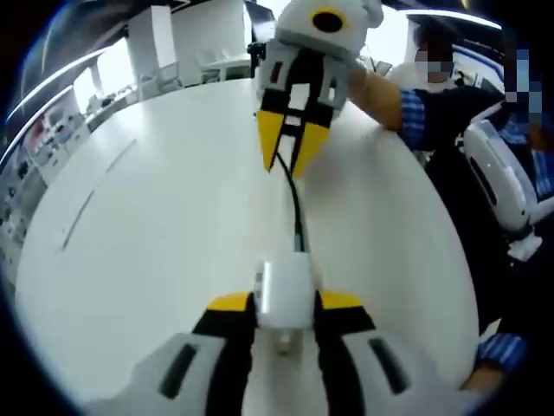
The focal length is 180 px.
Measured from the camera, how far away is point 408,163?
233 millimetres

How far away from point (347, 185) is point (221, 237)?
0.14 m

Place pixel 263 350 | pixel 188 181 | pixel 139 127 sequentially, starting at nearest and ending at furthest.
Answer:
pixel 263 350 < pixel 188 181 < pixel 139 127

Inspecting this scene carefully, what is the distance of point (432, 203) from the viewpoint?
0.595 ft

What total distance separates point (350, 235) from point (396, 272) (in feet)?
0.19

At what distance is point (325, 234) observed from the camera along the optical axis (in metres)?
0.16

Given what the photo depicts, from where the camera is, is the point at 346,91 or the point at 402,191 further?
the point at 402,191

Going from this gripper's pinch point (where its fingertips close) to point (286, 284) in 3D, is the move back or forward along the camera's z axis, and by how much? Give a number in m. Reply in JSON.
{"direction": "back", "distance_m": 0.026}

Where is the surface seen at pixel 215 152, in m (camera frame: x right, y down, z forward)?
(-0.092, -0.079, 0.240)

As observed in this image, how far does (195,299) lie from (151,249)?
2.87 inches

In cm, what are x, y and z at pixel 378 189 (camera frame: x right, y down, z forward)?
(11.6, -2.2, 19.4)

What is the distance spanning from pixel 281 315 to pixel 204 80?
2.92 metres

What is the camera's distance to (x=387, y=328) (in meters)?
0.10

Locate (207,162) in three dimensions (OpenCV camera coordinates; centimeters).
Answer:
(-9.8, -6.1, 22.5)

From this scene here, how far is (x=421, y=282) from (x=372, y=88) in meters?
0.30

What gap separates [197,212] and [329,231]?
0.425ft

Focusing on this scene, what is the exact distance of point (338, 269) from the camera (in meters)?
0.14

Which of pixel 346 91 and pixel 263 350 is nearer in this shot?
pixel 263 350

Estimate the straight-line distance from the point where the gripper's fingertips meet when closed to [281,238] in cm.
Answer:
4.0

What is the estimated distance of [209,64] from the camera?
1.64m

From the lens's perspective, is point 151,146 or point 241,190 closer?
point 241,190

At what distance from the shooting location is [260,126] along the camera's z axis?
127 millimetres

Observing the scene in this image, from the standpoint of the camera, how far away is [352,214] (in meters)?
0.17

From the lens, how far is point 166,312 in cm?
10.9

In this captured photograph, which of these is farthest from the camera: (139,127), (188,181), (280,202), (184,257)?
(139,127)

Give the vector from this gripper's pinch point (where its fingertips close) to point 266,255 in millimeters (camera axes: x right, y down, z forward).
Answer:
(-9, -12, 21)

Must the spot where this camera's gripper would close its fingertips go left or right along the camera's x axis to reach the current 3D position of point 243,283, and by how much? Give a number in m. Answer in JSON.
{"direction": "left", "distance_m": 0.026}
